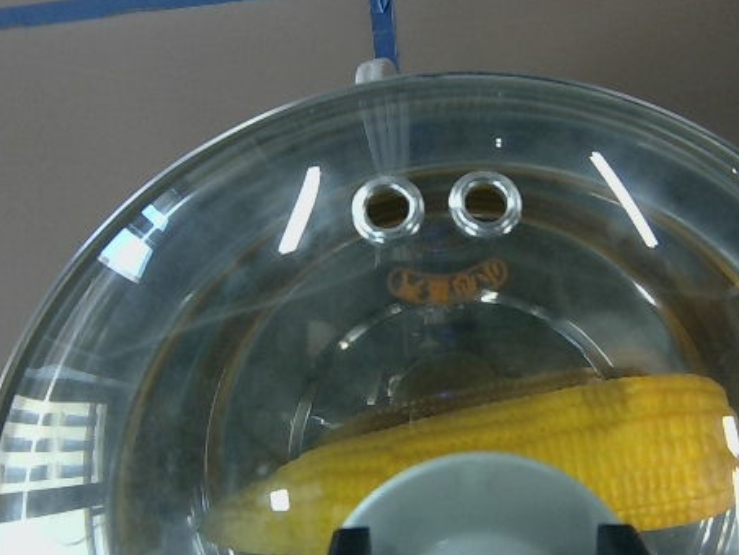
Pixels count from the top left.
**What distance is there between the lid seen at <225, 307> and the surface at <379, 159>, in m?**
0.068 m.

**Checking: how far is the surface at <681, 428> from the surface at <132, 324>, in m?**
0.166 m.

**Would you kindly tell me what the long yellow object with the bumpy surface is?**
An ear of corn

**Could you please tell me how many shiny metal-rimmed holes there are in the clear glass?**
Two

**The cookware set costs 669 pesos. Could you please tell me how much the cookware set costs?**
The cookware set costs 669 pesos.

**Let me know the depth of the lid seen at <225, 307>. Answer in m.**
0.239 m.

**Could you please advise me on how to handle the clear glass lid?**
Lift it gently and avoid knocking it

